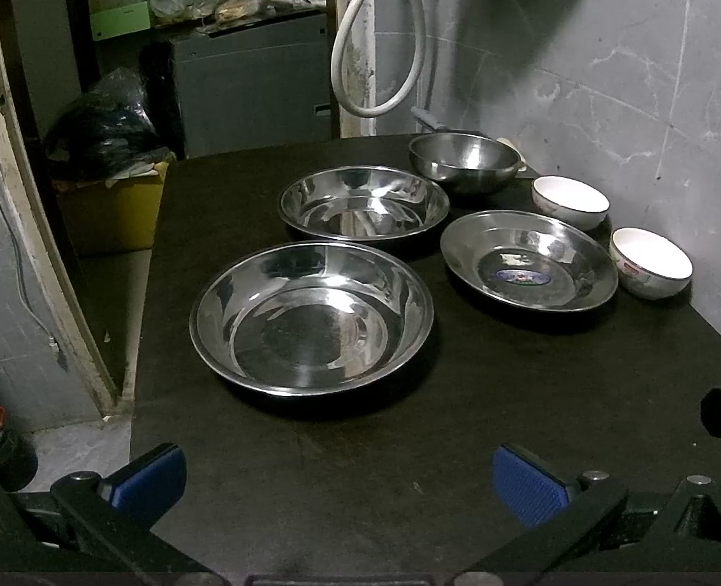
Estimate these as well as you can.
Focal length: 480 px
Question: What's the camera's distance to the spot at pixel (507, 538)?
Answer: 22 centimetres

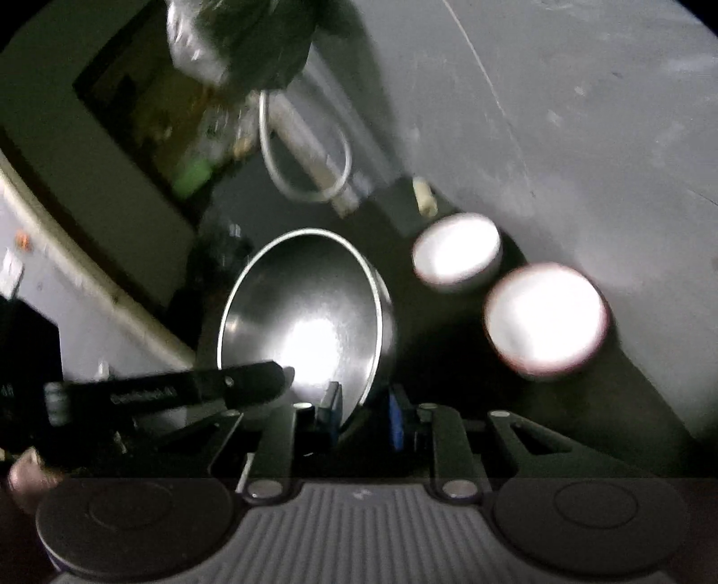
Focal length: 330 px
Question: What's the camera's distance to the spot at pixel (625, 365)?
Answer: 17 centimetres

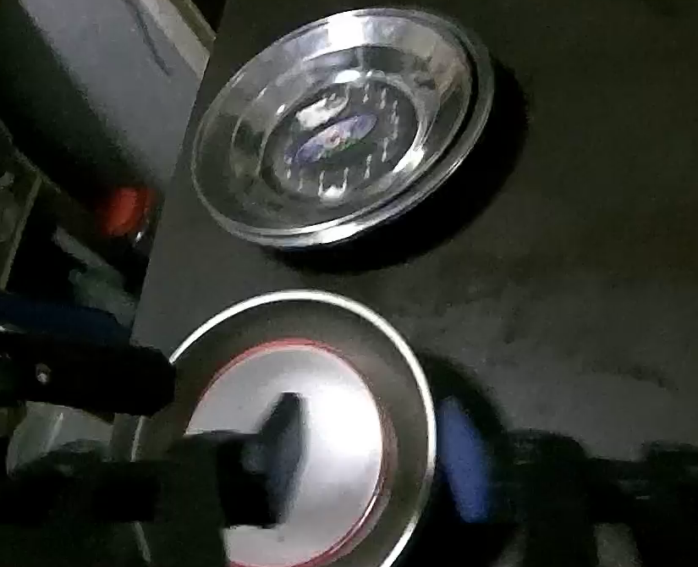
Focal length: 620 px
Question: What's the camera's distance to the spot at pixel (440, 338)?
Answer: 27 centimetres

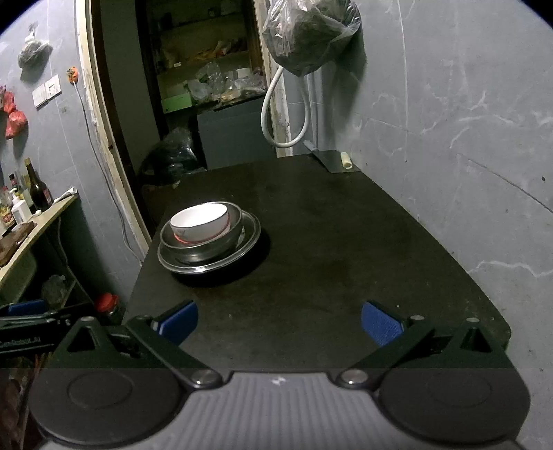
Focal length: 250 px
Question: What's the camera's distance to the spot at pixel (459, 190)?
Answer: 29 centimetres

